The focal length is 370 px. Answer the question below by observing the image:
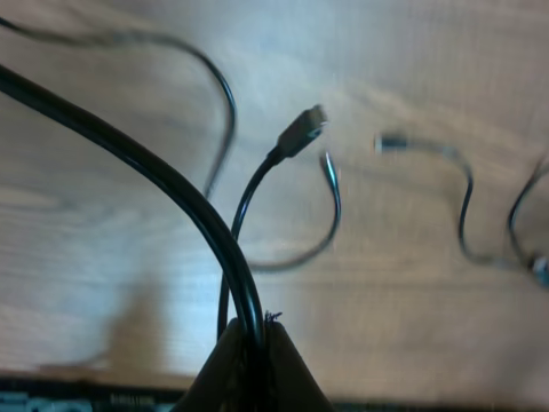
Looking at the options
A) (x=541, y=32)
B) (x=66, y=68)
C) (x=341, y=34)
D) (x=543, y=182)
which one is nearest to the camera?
(x=66, y=68)

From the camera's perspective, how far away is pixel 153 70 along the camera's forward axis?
301 mm

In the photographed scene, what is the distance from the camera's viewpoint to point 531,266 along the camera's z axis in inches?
18.47

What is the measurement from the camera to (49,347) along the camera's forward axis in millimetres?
368

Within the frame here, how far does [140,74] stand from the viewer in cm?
30.0

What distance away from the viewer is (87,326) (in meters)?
0.369

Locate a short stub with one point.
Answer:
[300,128]

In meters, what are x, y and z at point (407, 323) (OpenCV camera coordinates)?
(0.163, 0.144, 0.460)

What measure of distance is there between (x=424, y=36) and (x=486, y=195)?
0.619 ft

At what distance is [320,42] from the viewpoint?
1.059 ft

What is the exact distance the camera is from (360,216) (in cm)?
39.2

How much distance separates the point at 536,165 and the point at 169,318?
433 mm

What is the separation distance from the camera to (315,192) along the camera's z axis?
0.371 metres

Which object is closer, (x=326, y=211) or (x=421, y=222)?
(x=326, y=211)

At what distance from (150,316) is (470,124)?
382mm

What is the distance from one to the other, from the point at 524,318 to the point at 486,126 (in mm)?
282

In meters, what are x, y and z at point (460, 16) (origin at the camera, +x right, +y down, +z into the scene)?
(0.168, -0.172, 0.341)

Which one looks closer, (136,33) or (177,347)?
(136,33)
